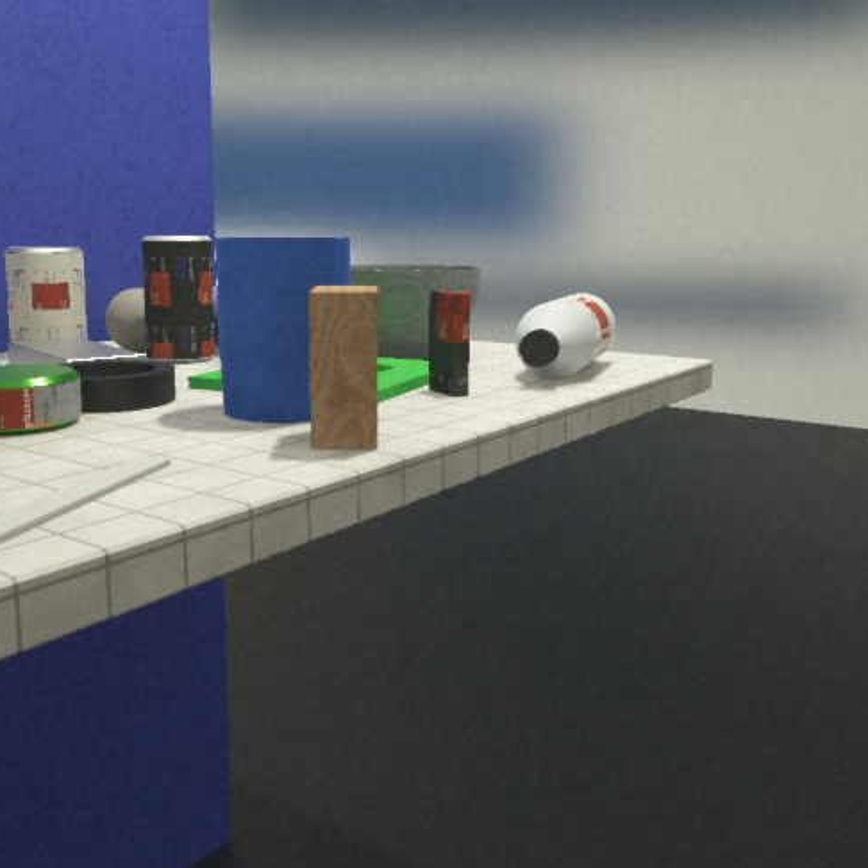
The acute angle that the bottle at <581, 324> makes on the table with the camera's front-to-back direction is 19°.
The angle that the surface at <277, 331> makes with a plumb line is 1°.
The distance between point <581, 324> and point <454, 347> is 13.4 centimeters.
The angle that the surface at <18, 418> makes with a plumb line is 0°.
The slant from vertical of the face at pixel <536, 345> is 0°.
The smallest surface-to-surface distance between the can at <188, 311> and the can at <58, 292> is 7.1 centimeters.
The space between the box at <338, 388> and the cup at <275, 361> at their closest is 2.4 centimeters.
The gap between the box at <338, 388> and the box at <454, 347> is 13.4 centimeters.
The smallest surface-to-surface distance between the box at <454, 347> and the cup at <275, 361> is 8.9 centimeters.
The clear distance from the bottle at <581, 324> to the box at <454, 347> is 5.5 centimeters.
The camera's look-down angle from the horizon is 12°.
